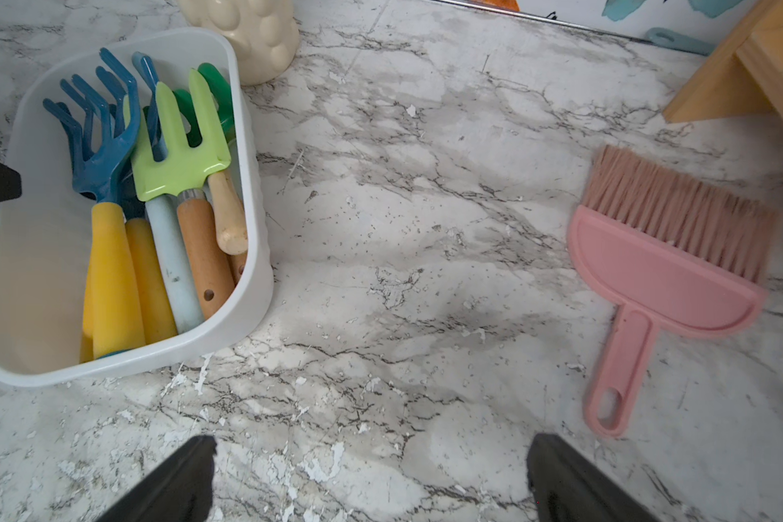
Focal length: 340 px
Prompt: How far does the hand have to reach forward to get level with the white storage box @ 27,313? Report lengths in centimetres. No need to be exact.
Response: 10 centimetres.

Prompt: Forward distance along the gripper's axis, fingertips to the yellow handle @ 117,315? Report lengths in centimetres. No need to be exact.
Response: 10 centimetres.

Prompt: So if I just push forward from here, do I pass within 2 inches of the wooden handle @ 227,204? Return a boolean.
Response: False

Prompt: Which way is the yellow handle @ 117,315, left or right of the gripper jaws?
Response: Left.

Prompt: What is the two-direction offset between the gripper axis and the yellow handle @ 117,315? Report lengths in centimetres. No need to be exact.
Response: Left by 14 centimetres; down by 2 centimetres.

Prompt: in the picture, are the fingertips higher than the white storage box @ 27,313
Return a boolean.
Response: False.

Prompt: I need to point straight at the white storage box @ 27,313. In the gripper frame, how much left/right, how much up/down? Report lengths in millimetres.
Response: Left by 197 millimetres; down by 22 millimetres.

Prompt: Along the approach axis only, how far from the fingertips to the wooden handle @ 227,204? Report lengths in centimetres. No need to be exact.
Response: 14 centimetres.

